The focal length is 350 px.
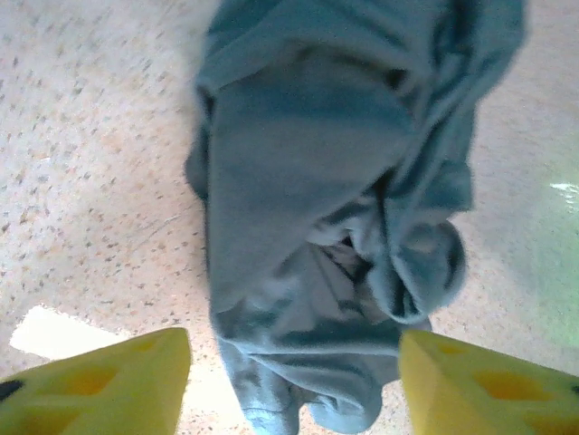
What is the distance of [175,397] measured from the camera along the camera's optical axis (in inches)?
3.32

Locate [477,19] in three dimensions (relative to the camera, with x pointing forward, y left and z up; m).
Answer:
(0.250, -0.135, 0.141)

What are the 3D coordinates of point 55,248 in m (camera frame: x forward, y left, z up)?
(0.196, 0.131, -0.018)

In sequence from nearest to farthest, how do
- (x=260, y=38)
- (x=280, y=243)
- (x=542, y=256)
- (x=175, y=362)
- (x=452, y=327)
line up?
(x=175, y=362), (x=260, y=38), (x=280, y=243), (x=452, y=327), (x=542, y=256)

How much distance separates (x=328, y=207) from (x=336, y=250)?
58 mm

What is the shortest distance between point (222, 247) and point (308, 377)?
4.59 inches

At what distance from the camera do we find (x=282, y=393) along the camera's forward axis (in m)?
0.25

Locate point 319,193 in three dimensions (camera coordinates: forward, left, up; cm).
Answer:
(20.0, -1.7, 1.3)

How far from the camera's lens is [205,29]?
21.0cm

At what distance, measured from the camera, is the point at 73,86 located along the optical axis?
187 millimetres

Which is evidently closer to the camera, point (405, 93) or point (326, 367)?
point (405, 93)

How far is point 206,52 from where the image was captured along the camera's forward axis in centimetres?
18.2

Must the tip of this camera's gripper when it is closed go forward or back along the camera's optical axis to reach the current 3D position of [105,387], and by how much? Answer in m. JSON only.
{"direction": "back", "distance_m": 0.027}

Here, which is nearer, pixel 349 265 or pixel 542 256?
pixel 349 265

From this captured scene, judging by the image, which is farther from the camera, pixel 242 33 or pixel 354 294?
pixel 354 294

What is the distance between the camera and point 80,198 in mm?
197

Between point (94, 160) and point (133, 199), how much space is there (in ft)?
0.10

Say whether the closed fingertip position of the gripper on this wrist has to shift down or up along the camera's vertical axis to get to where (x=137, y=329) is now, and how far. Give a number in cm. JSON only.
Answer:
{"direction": "down", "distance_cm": 3.7}

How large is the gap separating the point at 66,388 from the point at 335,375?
21.3cm

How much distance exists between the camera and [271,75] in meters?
0.19

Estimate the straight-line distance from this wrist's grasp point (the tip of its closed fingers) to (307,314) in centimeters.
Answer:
14.3

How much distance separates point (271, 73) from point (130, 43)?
8.2 centimetres

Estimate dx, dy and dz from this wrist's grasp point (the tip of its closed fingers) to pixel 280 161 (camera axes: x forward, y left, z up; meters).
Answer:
(0.098, 0.006, 0.064)

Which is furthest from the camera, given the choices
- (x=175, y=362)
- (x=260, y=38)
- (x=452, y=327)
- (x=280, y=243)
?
(x=452, y=327)

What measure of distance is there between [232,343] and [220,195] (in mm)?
96

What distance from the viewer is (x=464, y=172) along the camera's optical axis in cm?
26.1

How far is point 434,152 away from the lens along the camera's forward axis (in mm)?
236
